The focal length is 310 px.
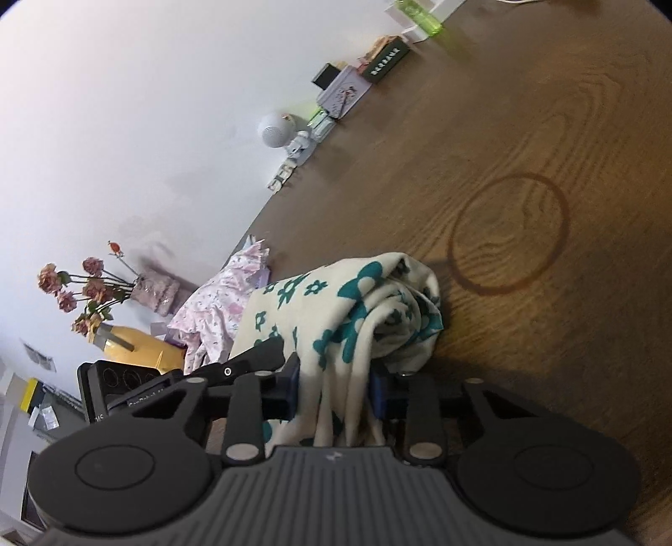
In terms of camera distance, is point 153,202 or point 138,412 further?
point 153,202

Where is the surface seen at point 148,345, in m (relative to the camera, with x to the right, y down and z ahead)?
(-0.537, 0.170, 0.780)

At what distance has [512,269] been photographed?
133 millimetres

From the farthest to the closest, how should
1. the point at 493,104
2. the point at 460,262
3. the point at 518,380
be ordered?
the point at 493,104, the point at 460,262, the point at 518,380

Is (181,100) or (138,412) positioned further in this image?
(181,100)

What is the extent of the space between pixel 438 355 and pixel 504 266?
0.176ft

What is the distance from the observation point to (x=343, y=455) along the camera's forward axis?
0.188 feet

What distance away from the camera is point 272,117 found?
1.894ft

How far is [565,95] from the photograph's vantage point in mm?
133

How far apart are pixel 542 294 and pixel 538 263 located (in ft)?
0.053

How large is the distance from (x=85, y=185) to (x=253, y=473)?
1051 mm

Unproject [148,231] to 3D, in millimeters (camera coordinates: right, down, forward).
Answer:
(-577, -166, 835)

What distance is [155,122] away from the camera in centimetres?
60.4

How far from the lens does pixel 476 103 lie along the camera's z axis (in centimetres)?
21.2

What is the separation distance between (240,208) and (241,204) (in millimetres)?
12

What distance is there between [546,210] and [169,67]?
76.5cm

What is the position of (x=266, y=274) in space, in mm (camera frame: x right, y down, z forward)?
(-100, -16, 442)

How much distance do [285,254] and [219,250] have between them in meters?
0.540

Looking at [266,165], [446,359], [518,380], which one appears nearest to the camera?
[518,380]

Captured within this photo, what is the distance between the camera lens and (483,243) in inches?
6.08

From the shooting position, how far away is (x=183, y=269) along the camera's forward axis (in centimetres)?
94.4

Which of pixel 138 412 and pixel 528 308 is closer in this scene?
pixel 138 412

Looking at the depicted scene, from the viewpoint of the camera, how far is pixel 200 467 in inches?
1.93
